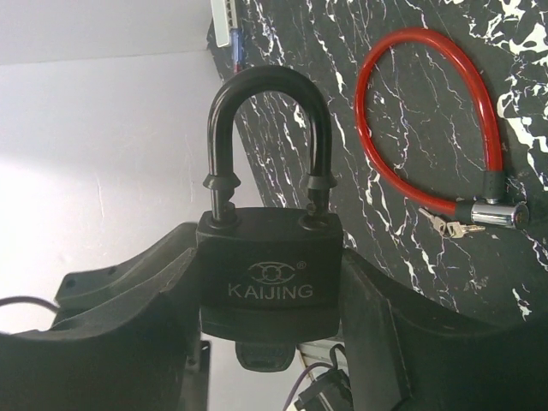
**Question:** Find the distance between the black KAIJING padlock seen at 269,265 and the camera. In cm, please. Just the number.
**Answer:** 13.1

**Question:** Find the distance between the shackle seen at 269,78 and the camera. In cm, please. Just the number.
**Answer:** 11.4

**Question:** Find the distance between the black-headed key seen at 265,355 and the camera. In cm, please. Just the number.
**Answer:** 15.6

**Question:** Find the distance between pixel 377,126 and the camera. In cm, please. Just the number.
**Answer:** 46.0

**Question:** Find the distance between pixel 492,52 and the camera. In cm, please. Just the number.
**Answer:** 31.5

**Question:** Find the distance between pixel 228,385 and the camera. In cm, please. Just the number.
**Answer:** 77.0

